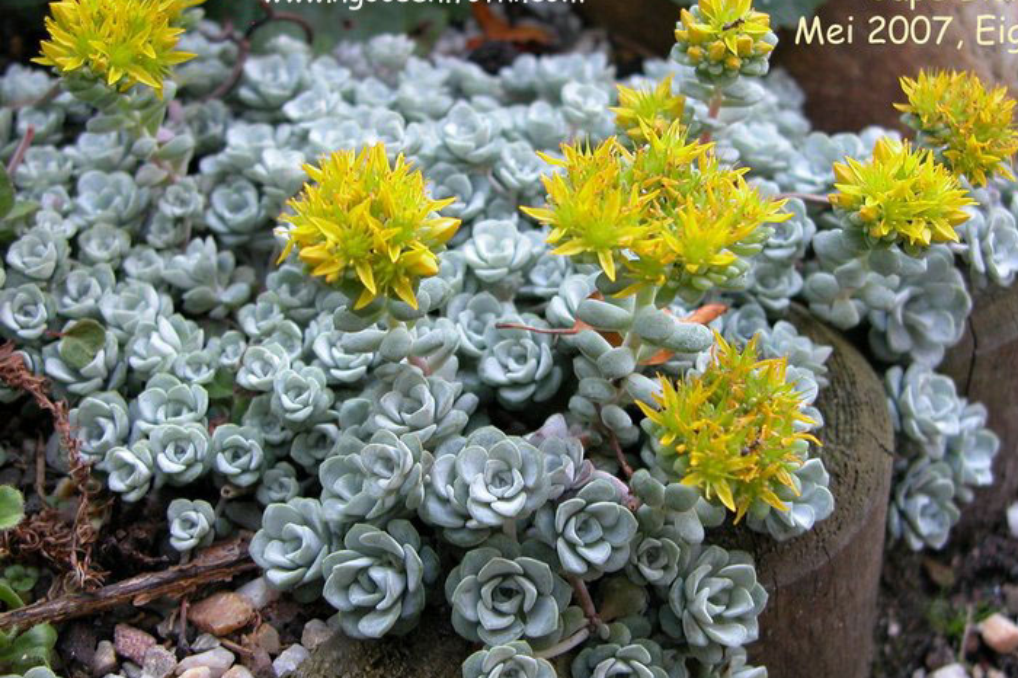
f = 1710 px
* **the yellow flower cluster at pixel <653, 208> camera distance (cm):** 31.7
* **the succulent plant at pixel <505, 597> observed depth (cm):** 32.5
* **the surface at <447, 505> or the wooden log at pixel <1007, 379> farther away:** wooden log at pixel <1007, 379>
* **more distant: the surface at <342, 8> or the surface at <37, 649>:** surface at <342, 8>
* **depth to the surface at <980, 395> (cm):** 42.5
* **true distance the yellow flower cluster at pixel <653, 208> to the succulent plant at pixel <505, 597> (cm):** 7.9
